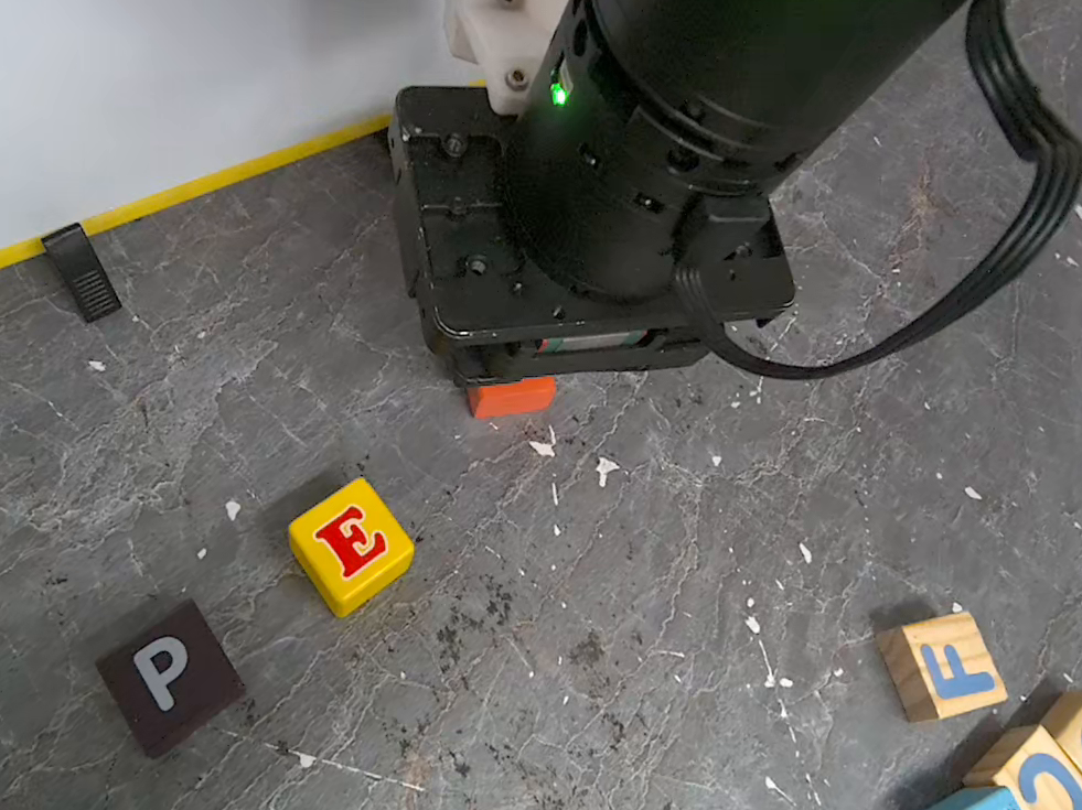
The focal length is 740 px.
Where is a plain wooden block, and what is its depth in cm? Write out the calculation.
Position in the image: (942, 666)
Endpoints: (894, 681), (988, 653)
Apparent span = √((988 − 894)² + (681 − 653)²) = 98 px
Physical span ≈ 3.4 cm
Depth = focal length × physical span / apparent span = 740 × 3.4 / 98 = 25.7 cm
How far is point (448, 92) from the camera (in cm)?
18.9
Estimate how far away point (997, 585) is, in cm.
28.5
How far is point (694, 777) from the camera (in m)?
0.236
